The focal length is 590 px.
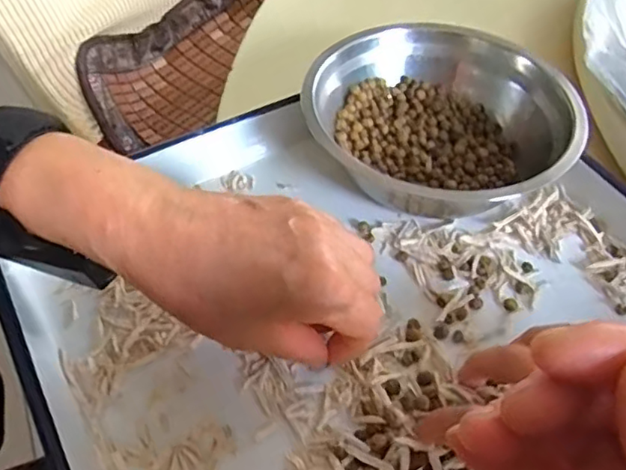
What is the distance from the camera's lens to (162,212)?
251 millimetres

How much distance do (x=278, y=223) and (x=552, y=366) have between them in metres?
0.141

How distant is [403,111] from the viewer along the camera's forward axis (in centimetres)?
43.4

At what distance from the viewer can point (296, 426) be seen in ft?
0.985

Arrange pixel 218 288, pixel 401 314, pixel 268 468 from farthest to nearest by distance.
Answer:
1. pixel 401 314
2. pixel 268 468
3. pixel 218 288

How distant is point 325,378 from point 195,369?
70mm

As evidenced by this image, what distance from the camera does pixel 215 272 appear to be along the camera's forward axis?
0.798ft

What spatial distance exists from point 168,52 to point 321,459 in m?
0.789

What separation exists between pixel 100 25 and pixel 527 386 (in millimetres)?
802

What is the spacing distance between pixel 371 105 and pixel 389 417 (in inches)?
8.95

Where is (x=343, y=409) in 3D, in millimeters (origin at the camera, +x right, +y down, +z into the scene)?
(16, 90, 307)

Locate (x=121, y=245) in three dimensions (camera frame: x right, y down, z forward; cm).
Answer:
(-7.8, 0.4, 24.2)

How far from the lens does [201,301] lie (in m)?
0.248

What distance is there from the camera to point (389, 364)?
1.058 feet

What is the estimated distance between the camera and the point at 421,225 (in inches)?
15.03

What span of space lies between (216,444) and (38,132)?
0.170m

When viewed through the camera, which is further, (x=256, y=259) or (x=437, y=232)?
(x=437, y=232)

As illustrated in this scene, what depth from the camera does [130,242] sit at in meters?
0.242

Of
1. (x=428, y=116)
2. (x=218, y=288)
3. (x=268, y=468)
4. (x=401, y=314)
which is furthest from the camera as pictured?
(x=428, y=116)

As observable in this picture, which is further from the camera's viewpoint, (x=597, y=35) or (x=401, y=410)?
(x=597, y=35)

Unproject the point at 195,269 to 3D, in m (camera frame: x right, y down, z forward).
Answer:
(-0.048, 0.014, 0.243)

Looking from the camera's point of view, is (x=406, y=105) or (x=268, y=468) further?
(x=406, y=105)

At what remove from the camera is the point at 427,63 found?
43.9 centimetres
